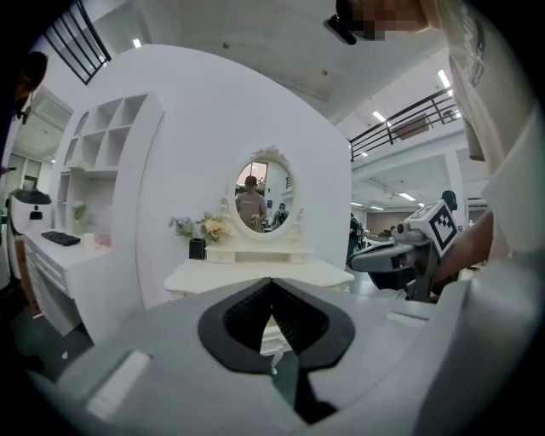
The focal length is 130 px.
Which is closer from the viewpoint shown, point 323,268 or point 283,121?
point 323,268

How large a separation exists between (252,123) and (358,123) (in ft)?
17.11

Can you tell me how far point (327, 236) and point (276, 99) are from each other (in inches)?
56.88

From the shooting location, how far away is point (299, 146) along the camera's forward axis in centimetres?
106.9

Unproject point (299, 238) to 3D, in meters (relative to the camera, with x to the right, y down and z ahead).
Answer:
(0.225, 0.184, 1.036)

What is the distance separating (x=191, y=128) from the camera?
819 millimetres

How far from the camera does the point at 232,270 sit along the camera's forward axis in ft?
2.25

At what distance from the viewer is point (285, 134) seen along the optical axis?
40.53 inches

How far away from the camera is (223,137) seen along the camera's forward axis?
886mm

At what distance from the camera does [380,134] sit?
2.63 m

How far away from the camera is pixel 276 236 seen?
3.211ft

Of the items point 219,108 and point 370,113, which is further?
point 370,113

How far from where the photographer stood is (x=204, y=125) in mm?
846

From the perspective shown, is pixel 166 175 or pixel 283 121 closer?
pixel 166 175

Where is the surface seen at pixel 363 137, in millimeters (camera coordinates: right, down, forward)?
(2881, -2506, 3179)

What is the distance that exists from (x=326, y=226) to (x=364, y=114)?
4.97 m

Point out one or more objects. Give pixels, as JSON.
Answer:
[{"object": "table", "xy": [255, 275]}]

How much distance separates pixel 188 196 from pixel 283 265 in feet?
2.73
